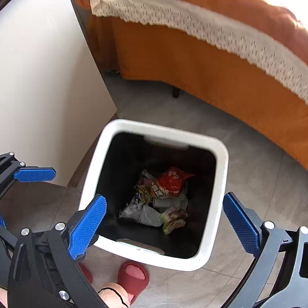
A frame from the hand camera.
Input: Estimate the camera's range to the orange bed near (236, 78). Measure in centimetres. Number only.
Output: 28.3
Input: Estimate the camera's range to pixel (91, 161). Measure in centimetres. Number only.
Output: 21.7
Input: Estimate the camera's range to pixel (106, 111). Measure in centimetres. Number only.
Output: 44.6
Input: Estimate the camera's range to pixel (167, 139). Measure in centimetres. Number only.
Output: 22.6
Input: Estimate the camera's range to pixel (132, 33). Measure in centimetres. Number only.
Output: 29.8
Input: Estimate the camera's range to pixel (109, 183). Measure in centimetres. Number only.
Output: 26.6
